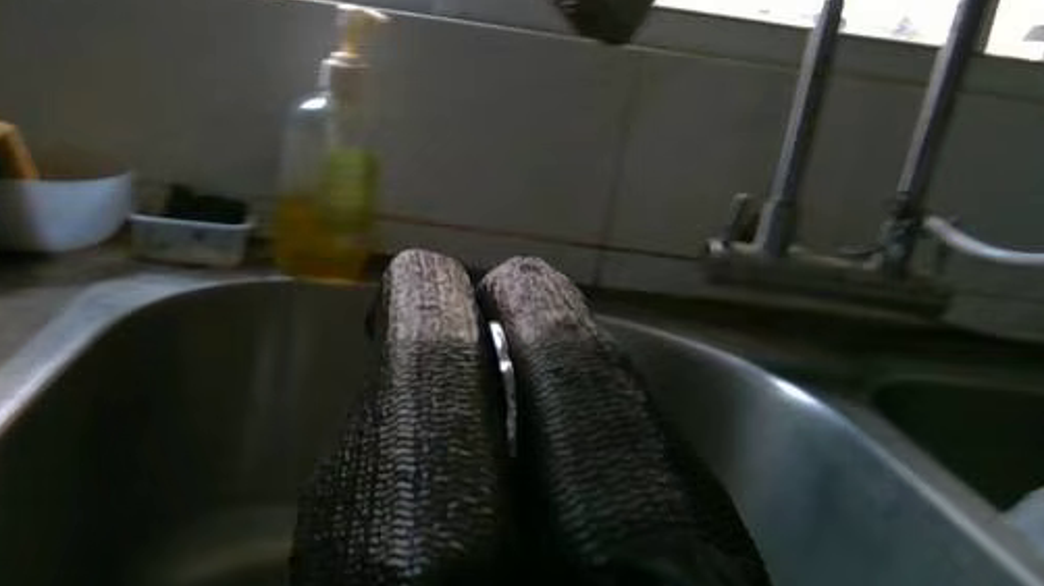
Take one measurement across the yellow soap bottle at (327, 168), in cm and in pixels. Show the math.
Real span ≈ 20.2 cm
Endpoints: (321, 279), (338, 9)
Span in pixels = √((338 − 321)² + (279 − 9)²) = 271 px
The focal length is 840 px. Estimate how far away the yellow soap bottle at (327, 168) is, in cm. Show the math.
Depth = focal length × real span / span in pixels = 840 × 20.2 / 271 = 62.6 cm
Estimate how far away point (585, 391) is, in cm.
7.0
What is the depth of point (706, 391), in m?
0.567
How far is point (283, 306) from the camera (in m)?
0.589
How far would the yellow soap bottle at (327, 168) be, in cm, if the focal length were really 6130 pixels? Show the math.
Depth = focal length × real span / span in pixels = 6130 × 20.2 / 271 = 456.9 cm
